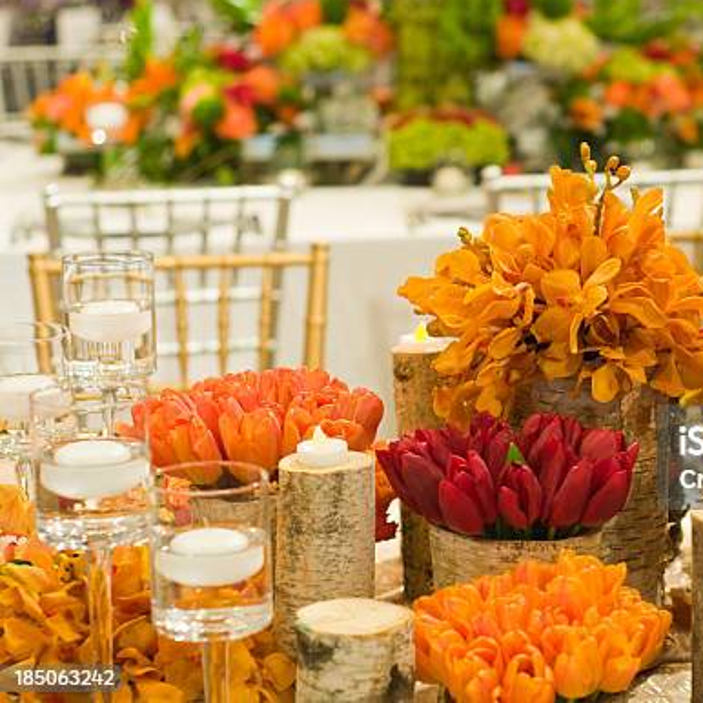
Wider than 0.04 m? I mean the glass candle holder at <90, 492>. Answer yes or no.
yes
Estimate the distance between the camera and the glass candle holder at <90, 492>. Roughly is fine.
roughly 1.9 m
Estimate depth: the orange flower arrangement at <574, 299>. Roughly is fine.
roughly 2.2 m
